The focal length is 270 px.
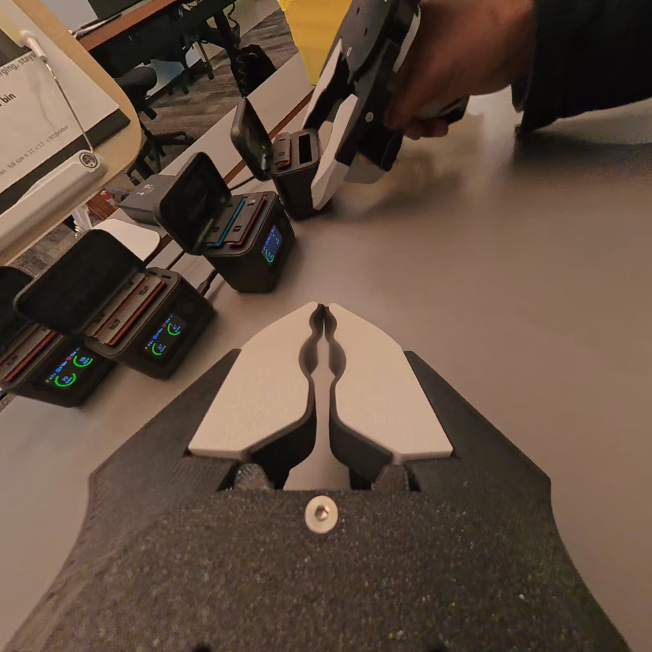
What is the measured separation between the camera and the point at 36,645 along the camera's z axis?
38 millimetres

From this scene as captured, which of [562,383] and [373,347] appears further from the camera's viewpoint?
[562,383]

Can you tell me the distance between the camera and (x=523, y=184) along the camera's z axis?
0.750 feet

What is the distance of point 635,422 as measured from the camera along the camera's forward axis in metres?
0.132

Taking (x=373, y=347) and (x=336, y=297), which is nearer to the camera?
(x=373, y=347)

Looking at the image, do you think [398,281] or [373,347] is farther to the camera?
[398,281]

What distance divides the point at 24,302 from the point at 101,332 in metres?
0.042

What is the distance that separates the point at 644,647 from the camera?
9.9 cm

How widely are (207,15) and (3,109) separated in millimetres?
1901

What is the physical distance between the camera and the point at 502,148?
0.258 metres

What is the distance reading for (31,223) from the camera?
0.688ft

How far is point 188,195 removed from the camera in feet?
0.684

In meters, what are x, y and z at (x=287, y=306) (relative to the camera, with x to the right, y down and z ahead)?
(-0.033, -0.016, 0.230)

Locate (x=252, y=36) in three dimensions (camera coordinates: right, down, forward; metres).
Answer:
(-1.080, -4.259, 4.019)

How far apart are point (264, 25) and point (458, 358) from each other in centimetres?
627.1

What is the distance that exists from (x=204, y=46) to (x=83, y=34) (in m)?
4.053

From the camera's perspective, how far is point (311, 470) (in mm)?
160

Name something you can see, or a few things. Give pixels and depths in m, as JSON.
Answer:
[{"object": "yellow bin", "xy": [310, 32], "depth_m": 0.384}, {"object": "grey table", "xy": [494, 282], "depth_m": 0.190}]
